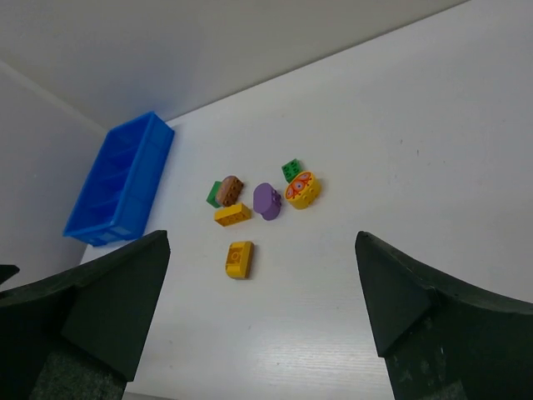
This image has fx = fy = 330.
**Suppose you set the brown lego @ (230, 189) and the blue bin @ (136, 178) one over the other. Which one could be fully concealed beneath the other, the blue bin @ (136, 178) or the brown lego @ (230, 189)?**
The brown lego

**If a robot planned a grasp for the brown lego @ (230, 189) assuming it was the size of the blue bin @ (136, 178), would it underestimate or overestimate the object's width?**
Overestimate

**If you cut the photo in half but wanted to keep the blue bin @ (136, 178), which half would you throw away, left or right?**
Right

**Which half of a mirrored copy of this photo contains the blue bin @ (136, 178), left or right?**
Right

